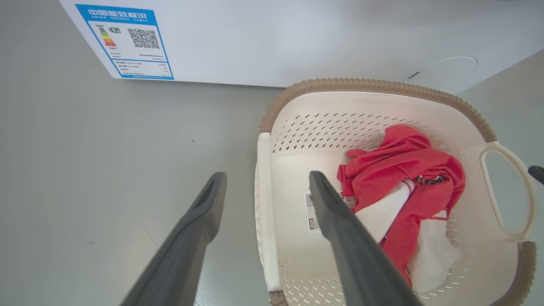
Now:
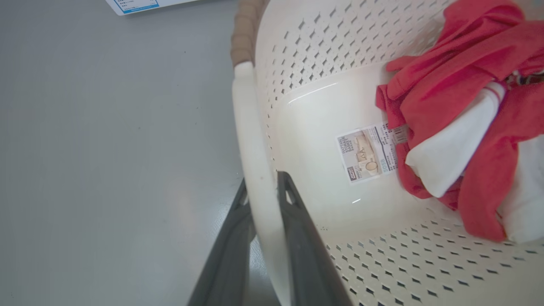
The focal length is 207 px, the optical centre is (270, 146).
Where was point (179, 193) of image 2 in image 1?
out of view
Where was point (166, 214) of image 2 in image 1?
out of view
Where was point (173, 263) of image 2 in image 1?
out of view
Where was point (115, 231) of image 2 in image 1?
out of view
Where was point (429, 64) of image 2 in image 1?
moved
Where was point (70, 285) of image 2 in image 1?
out of view
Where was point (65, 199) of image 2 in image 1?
out of view
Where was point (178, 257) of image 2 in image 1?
out of view
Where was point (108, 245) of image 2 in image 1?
out of view
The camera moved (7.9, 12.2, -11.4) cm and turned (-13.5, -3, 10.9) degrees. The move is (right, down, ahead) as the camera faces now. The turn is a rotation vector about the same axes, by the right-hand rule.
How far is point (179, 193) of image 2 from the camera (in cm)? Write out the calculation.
Match in image 1: out of view, so can't triangulate
Depth ≈ 36.2 cm
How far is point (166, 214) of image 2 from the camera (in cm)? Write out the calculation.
Match in image 1: out of view, so can't triangulate
Depth ≈ 37.2 cm
